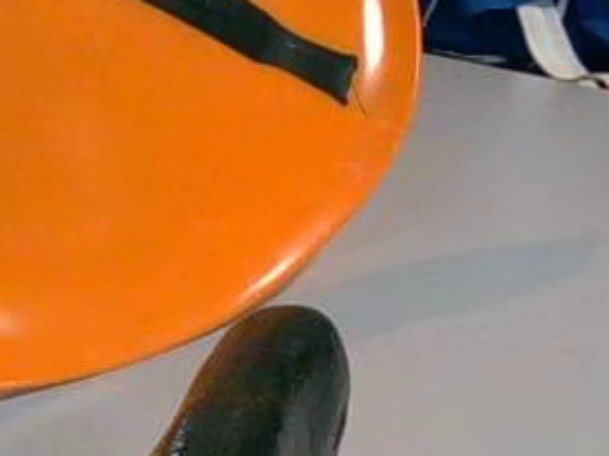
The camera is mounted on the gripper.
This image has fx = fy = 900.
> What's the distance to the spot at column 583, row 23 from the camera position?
831 mm
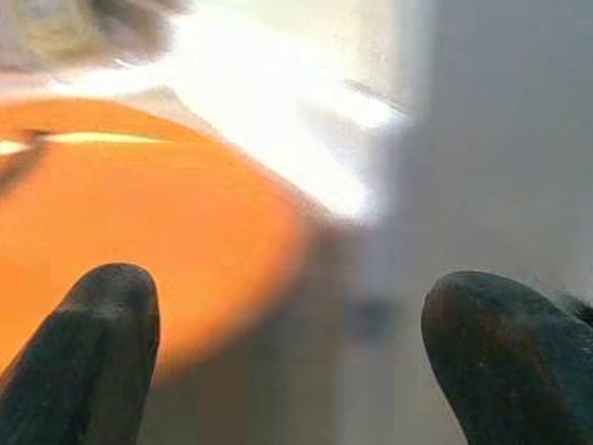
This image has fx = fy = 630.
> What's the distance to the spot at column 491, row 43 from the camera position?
209 mm
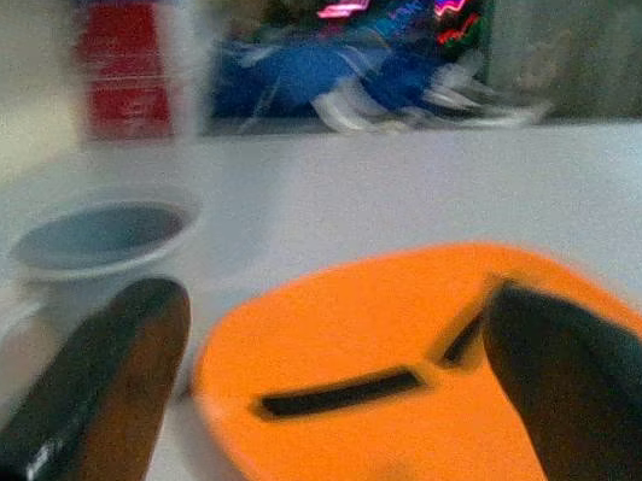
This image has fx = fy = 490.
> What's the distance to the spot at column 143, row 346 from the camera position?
74 mm
